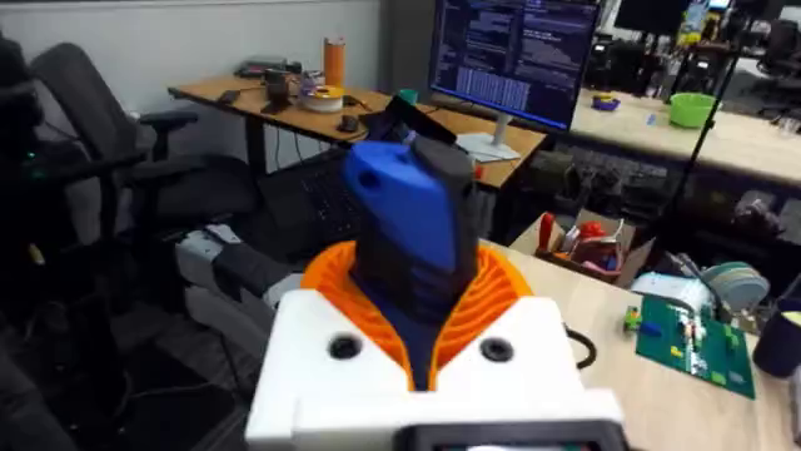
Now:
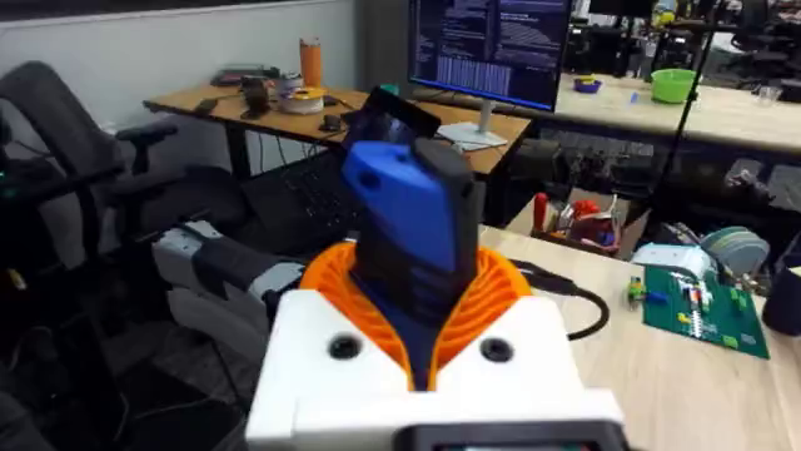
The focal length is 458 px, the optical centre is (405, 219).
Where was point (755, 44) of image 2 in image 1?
[781, 70]
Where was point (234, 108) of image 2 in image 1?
[255, 101]
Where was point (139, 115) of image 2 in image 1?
[162, 101]
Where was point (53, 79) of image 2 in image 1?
[83, 61]
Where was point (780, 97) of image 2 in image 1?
[798, 129]
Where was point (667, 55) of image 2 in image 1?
[688, 79]
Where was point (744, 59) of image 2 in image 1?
[768, 84]
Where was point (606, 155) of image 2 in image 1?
[619, 173]
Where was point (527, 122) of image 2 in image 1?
[542, 137]
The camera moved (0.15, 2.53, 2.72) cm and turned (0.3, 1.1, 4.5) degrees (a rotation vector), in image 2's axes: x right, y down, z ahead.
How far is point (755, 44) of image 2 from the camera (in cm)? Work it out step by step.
In image 1: (781, 70)
Lens distortion: small
Without the rotation = (781, 70) rotated by (-0.3, -1.1, -4.5) degrees = (753, 47)
Disparity in y = 47 - 44 = 3 px, too small to triangulate
Depth by eye ≈ 576.4 cm
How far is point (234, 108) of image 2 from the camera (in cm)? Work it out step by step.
In image 1: (255, 101)
Lens distortion: small
Without the rotation = (255, 101) rotated by (-0.3, -1.1, -4.5) degrees = (237, 115)
Disparity in y = 115 - 108 = 7 px, too small to triangulate
Depth by eye ≈ 194.5 cm
